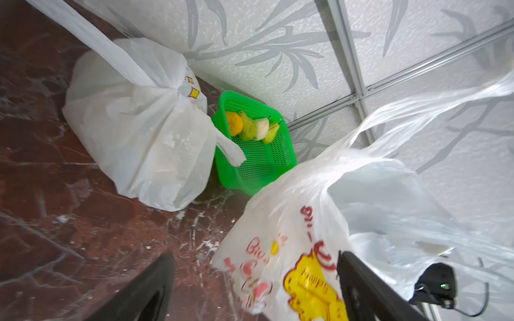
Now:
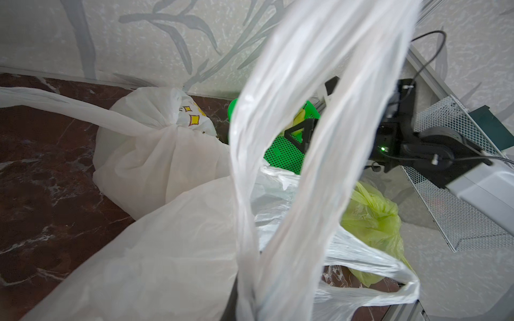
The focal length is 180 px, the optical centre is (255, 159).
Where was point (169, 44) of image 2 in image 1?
[182, 11]
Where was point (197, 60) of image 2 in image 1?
[202, 39]
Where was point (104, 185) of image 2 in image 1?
[85, 120]
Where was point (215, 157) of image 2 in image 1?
[205, 135]
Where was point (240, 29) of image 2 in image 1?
[251, 32]
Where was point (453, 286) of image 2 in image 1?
hidden
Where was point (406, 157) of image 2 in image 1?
moved
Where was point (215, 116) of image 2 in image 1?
hidden
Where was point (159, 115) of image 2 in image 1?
[164, 75]
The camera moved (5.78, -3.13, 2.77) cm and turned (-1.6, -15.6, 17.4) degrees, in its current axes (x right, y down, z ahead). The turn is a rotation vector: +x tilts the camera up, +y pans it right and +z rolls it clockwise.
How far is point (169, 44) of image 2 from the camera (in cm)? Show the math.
Same point in image 1: (182, 11)
Lens distortion: small, but non-square pixels can throw off triangulation
Estimated depth: about 40.7 cm
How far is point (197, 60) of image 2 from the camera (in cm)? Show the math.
Same point in image 1: (202, 39)
Lens distortion: small, but non-square pixels can throw off triangulation
Estimated depth: about 46.2 cm
